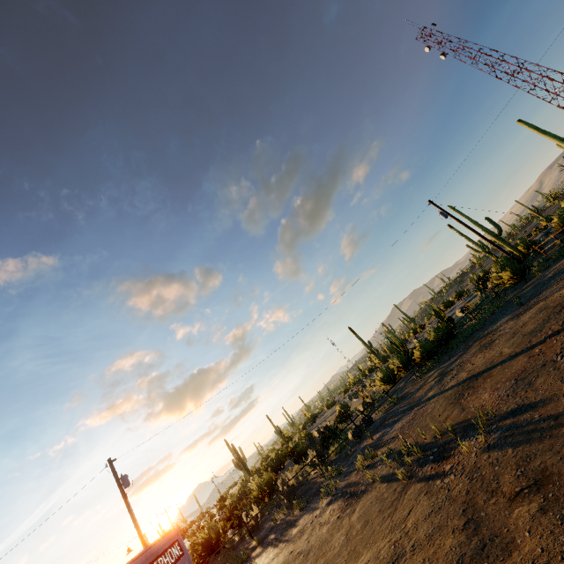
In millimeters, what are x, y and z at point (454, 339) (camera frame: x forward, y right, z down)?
(18641, 11388, 3816)

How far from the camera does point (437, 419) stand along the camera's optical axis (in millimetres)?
9227

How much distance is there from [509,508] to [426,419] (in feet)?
21.3

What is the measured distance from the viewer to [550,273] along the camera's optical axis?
1473 cm

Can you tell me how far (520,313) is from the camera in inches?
492

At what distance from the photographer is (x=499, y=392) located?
7.23m

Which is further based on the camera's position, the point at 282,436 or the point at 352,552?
the point at 282,436

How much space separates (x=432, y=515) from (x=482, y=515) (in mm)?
1191

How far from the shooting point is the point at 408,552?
481 centimetres

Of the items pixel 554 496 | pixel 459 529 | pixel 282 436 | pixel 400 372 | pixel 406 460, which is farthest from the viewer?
pixel 282 436

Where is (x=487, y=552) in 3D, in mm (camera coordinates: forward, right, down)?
(3650, 2664, 3508)

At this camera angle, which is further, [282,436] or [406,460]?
[282,436]

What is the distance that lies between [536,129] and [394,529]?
109 feet

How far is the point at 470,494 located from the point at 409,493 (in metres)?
2.06

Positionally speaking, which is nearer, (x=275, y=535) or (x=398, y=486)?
(x=398, y=486)

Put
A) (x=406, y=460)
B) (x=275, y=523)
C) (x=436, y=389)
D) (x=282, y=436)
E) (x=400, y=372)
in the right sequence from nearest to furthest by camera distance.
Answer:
(x=406, y=460)
(x=436, y=389)
(x=275, y=523)
(x=400, y=372)
(x=282, y=436)

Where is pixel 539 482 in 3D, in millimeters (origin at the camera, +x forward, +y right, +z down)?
(3988, 3646, 2835)

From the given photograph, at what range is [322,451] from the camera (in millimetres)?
16438

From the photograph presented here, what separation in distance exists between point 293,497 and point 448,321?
18212mm

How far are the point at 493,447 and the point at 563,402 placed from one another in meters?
1.48

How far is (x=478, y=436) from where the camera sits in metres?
5.82

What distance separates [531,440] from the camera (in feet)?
15.9

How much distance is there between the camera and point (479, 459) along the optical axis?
548cm
